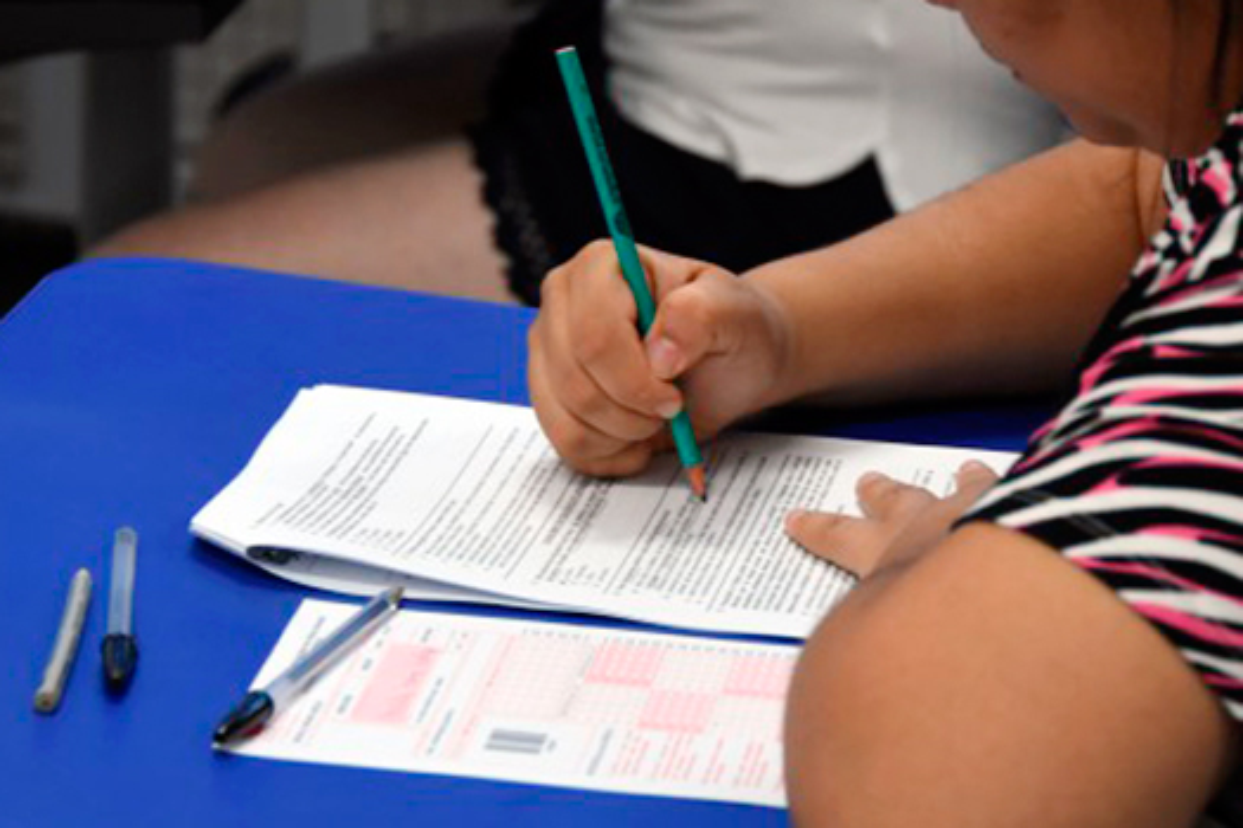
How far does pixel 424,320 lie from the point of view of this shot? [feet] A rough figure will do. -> 5
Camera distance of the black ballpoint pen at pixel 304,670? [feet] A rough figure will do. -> 4
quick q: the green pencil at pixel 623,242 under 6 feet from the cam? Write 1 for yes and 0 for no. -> 1
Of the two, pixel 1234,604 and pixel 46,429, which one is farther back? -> pixel 46,429
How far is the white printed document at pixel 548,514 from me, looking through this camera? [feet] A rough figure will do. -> 4
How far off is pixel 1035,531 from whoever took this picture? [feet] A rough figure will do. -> 3
